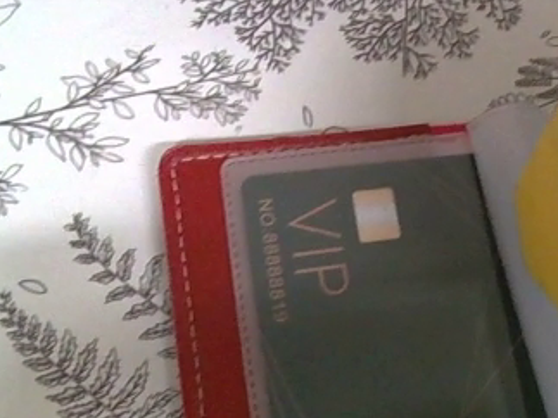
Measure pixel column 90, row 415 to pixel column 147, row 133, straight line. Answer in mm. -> Roughly 58 mm.
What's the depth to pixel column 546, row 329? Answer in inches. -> Maybe 4.9 in.
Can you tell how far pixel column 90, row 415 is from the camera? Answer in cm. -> Close to 13.3 cm.
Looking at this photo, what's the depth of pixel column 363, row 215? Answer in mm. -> It's about 136 mm away.
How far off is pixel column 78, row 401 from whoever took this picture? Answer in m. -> About 0.134 m.
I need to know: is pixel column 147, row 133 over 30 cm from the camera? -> Nope.
